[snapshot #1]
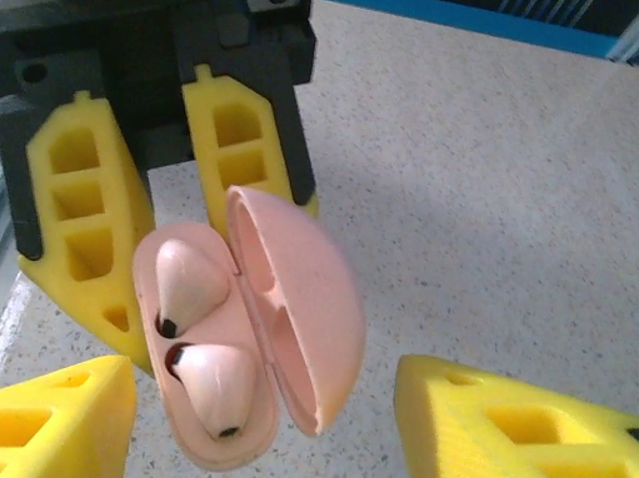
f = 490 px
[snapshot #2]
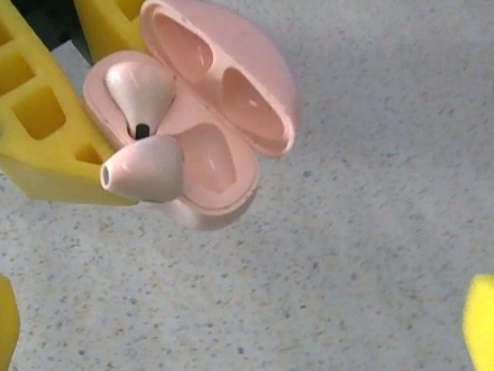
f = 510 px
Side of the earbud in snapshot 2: left.
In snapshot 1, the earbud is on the left.
